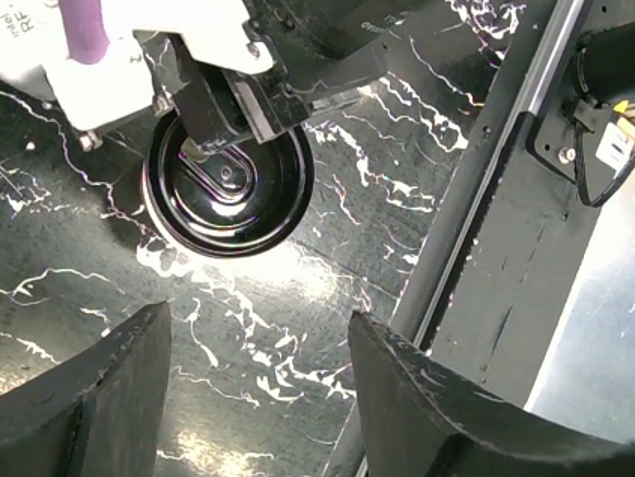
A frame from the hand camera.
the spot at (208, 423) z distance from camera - 16 inches
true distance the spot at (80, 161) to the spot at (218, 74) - 8 inches
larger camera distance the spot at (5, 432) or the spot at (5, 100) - The spot at (5, 100)
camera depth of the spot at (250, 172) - 12 inches
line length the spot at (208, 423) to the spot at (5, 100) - 10 inches
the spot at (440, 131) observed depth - 19 inches
